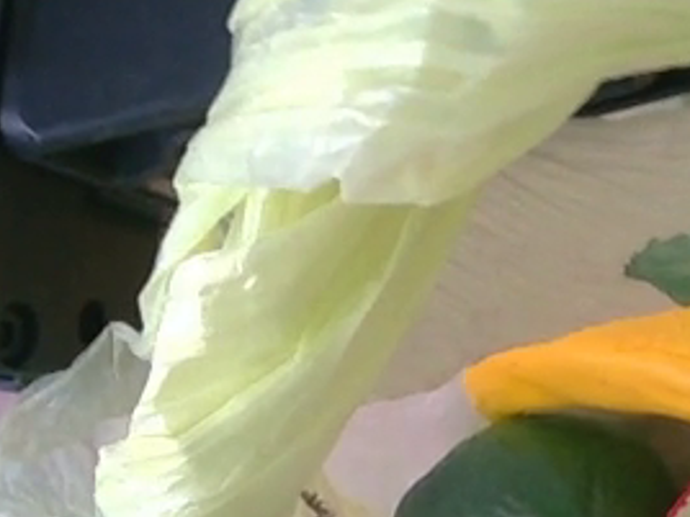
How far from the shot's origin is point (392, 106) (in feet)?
0.257

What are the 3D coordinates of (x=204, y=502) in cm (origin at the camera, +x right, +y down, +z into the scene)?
(-1.2, 2.1, 8.8)

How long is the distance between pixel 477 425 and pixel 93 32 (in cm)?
27.5

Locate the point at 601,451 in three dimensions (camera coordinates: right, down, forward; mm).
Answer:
(68, 52, 288)

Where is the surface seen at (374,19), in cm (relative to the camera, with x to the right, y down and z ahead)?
(0.2, -1.9, 8.1)

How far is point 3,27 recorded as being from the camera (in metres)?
0.109

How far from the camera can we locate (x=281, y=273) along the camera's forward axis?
84 millimetres

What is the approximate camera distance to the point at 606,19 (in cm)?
8.6

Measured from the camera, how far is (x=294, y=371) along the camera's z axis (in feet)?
0.291

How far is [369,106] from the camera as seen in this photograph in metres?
0.079

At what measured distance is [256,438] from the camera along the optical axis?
8.8 cm

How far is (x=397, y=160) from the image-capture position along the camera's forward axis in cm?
8.0

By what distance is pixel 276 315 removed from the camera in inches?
3.38

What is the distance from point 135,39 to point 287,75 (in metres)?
0.028
